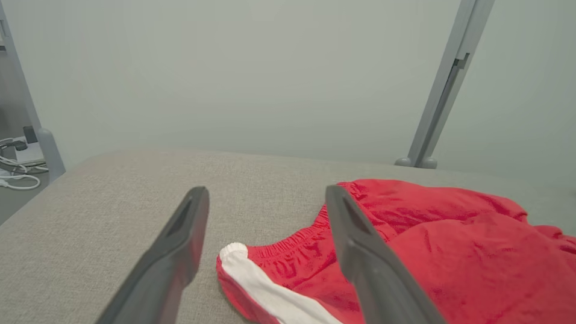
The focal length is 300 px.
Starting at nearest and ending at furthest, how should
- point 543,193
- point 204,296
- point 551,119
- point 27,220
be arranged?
point 204,296
point 27,220
point 543,193
point 551,119

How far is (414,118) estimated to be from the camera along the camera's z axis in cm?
73.2

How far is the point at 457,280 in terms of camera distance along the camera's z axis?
0.22 m

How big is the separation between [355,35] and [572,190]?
1.545 ft

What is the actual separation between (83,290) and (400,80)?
690 millimetres

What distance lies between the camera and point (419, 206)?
29.7cm

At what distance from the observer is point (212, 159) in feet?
1.45

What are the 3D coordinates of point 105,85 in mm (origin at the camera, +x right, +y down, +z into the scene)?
(-437, -183, 684)

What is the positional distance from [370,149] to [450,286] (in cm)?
57.4

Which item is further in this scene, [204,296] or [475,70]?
[475,70]

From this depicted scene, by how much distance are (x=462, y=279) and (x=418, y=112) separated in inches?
22.63

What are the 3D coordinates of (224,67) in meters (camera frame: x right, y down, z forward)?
(-0.144, -0.213, 0.669)

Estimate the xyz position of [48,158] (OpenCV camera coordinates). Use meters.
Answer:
(-0.681, -0.010, 0.792)

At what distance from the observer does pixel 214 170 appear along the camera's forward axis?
40.9 cm

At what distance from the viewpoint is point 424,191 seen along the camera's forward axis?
0.32 m

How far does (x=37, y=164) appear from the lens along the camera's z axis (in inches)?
40.23

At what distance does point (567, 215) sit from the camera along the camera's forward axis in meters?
0.39

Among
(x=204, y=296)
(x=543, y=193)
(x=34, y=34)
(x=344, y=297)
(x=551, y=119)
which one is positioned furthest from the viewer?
(x=551, y=119)

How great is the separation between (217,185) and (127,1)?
0.49 metres

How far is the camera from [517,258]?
0.22 m

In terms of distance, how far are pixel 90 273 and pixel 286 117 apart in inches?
21.73

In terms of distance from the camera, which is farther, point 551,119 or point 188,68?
point 551,119
